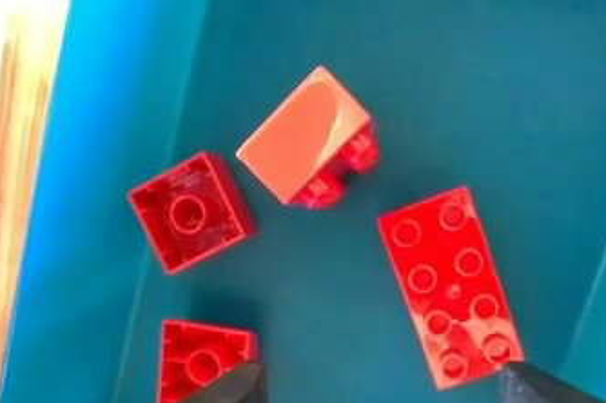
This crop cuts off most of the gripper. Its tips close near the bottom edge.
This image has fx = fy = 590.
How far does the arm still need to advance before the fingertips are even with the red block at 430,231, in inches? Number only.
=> 3.4
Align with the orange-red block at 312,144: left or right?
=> left
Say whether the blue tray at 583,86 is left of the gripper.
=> no
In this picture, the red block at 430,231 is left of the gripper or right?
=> right
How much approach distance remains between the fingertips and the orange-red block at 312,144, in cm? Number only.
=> 5.7
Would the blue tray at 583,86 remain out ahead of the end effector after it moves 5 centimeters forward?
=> yes
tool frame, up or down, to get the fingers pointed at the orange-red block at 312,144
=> up
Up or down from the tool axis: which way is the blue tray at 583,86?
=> up
